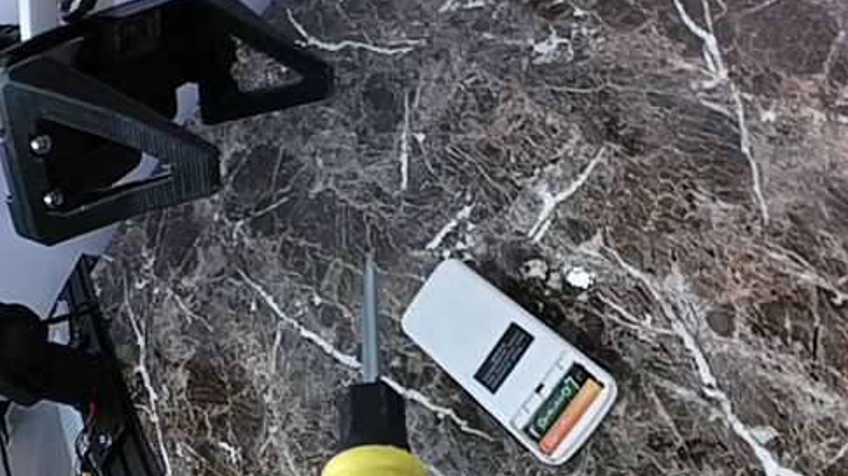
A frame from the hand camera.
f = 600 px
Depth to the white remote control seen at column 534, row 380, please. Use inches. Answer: 11.6 in
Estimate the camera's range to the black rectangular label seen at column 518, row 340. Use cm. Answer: 30.7 cm
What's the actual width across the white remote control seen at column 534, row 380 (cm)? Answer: 5.3 cm
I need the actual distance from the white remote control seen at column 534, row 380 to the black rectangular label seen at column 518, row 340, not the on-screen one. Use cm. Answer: 2.4 cm
